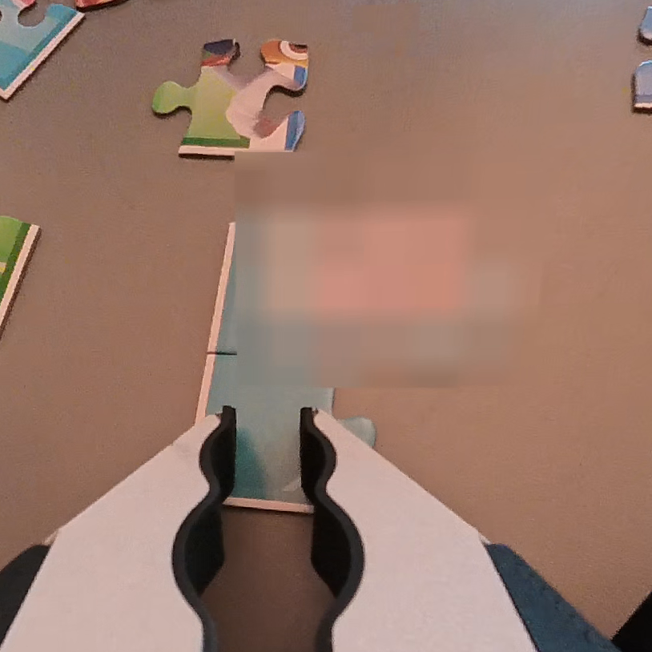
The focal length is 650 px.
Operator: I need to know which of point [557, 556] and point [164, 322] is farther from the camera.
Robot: point [164, 322]
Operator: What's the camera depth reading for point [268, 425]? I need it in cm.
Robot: roughly 15.5 centimeters
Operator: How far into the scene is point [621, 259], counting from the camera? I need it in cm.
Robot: roughly 17.2 centimeters
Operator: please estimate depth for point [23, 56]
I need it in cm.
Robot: roughly 21.9 centimeters
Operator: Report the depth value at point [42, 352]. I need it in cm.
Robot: roughly 16.9 centimeters
